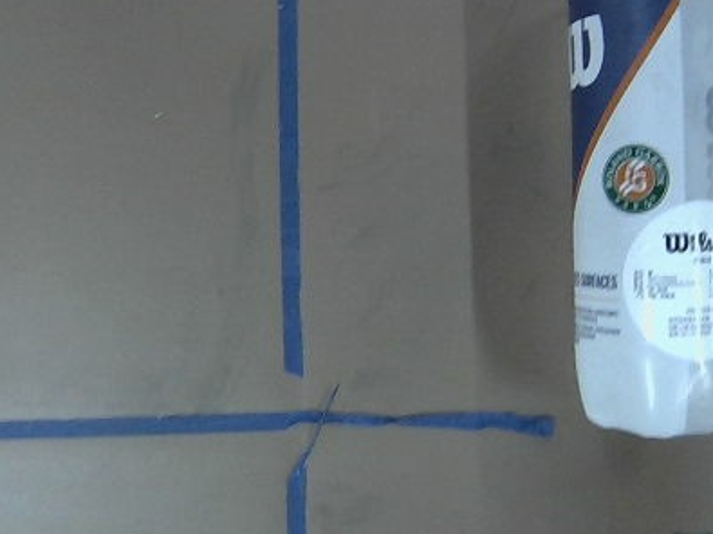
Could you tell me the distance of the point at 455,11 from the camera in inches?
16.92

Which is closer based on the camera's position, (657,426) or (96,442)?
(657,426)

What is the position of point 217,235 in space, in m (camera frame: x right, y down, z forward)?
(-0.071, -0.016, 0.430)

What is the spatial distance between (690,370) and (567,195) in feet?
0.366

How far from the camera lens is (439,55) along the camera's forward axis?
43.1 centimetres

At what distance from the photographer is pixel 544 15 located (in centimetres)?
43.3

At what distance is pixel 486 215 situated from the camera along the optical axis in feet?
1.436

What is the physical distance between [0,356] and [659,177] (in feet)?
1.093

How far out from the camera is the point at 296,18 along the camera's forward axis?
42.5cm

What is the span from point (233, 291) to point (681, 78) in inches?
9.30

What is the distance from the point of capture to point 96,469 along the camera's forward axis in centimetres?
43.4

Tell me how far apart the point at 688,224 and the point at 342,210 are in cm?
16.6

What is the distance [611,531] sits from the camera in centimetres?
45.2

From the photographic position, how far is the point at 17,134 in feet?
1.382

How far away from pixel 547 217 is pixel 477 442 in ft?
0.408

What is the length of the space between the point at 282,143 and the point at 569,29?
160mm

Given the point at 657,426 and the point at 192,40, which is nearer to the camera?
the point at 657,426

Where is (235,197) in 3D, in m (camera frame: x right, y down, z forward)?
(-0.062, -0.036, 0.429)

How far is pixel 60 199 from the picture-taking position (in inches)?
16.72

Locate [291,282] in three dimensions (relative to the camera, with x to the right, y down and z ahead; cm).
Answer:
(-3.4, 0.8, 43.4)
